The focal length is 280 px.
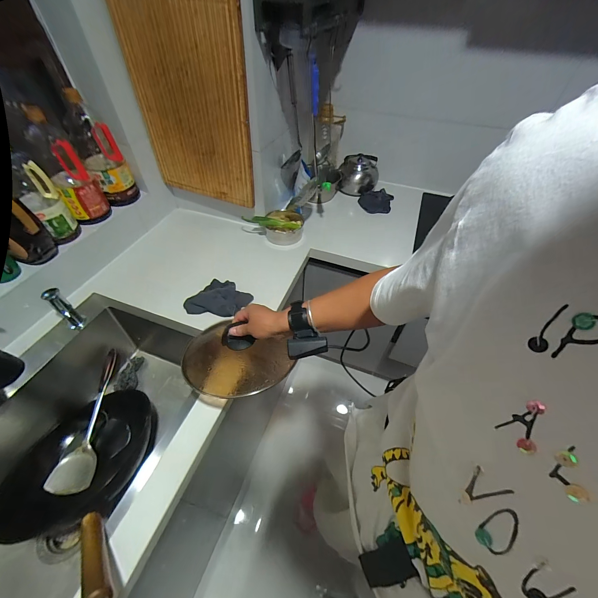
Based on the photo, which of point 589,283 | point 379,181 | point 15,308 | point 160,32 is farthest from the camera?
point 379,181

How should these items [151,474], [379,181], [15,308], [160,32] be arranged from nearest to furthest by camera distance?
1. [151,474]
2. [160,32]
3. [15,308]
4. [379,181]

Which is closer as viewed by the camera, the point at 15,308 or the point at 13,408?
the point at 13,408

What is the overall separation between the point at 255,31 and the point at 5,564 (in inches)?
49.49

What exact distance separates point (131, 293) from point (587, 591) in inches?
40.26

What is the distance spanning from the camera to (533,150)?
5.77 inches

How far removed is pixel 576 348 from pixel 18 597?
3.265ft

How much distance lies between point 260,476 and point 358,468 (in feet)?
3.483

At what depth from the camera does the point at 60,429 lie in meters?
0.688

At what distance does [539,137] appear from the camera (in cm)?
14.8

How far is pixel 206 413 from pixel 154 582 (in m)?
0.843

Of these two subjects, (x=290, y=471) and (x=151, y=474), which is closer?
(x=151, y=474)

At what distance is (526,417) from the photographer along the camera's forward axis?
15.6 centimetres

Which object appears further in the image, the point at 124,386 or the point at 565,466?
the point at 124,386

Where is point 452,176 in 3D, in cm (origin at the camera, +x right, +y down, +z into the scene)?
(66.3, -52.8, 121.9)

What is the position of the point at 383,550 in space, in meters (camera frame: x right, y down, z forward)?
(0.095, 0.282, 0.316)

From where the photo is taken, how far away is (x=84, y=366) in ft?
2.604

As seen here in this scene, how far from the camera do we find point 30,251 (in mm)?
663

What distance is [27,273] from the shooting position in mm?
690

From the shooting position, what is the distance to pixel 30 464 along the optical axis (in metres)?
0.639

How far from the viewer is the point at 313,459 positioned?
1.324 meters

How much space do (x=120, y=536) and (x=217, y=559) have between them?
0.848m

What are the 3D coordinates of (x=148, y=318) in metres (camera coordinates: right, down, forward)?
(-0.405, 0.052, 0.758)
